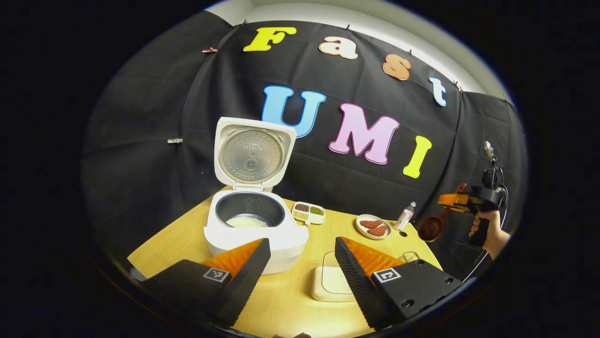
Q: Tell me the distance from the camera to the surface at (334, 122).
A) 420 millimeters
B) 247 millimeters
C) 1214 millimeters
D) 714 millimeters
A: D) 714 millimeters
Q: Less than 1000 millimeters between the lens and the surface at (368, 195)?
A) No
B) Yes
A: B) Yes
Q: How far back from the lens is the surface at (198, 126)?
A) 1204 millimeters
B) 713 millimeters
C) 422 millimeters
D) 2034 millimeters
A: B) 713 millimeters
